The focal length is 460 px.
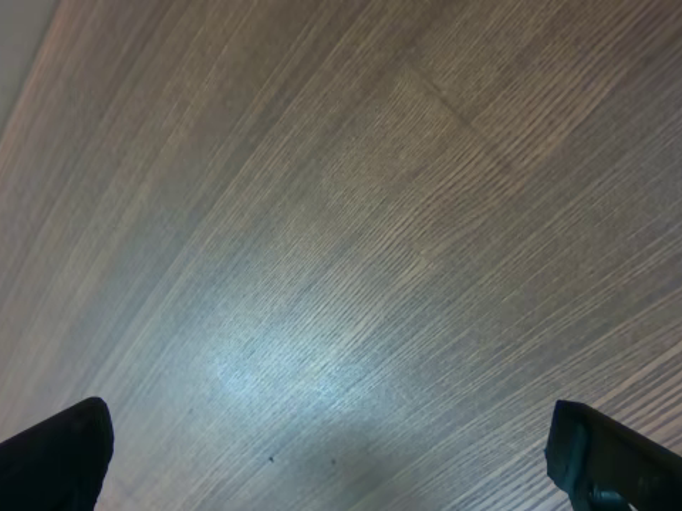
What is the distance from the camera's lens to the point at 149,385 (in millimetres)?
403

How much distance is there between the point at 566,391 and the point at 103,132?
401 mm

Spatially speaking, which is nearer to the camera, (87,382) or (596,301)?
(596,301)

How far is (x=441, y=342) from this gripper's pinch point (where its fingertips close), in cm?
21.4

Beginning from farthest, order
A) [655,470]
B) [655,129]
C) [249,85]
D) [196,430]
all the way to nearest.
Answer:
[196,430], [249,85], [655,129], [655,470]

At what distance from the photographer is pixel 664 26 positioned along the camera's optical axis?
232 millimetres

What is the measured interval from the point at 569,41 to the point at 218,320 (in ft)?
0.99

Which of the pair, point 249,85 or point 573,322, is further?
point 249,85

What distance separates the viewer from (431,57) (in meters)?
0.28

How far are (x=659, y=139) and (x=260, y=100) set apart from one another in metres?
0.24

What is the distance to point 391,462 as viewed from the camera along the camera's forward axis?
12.64 inches

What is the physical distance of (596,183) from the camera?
252 mm

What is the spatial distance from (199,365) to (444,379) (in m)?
0.20

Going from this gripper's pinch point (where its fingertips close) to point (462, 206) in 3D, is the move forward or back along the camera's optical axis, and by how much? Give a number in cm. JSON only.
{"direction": "forward", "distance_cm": 18.7}

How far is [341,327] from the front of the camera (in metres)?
0.32

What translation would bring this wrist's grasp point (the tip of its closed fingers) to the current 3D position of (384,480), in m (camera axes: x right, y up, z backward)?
(0.032, -0.125, -0.230)

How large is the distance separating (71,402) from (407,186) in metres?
0.39

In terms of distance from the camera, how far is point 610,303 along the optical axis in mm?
257

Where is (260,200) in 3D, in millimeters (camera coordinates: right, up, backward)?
(-59, 40, -336)

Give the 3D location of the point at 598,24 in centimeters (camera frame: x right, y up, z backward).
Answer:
(13.7, 12.2, -24.2)

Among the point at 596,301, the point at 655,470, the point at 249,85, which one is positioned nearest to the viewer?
the point at 655,470

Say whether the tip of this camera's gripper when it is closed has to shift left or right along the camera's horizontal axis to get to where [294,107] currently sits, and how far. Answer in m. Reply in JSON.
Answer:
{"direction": "left", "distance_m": 0.031}

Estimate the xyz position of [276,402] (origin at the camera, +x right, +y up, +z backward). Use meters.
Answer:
(-0.050, -0.113, -0.353)

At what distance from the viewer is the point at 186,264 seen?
14.59 inches

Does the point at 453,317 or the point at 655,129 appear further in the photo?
the point at 453,317

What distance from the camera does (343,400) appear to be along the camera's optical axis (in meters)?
0.33

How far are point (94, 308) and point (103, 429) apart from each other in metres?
0.37
